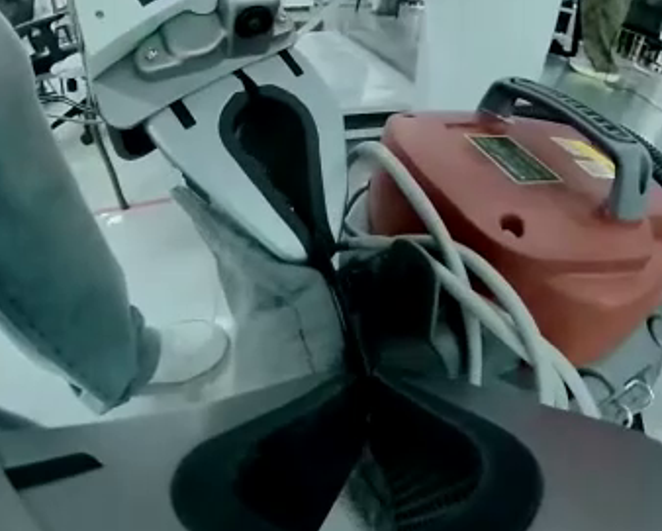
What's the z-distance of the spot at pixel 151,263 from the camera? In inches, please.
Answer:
28.4 in
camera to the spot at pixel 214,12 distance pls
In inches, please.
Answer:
4.0 in
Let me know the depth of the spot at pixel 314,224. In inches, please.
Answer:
6.0 in
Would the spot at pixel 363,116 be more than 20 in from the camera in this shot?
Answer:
yes
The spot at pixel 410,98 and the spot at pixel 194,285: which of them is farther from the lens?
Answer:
the spot at pixel 410,98
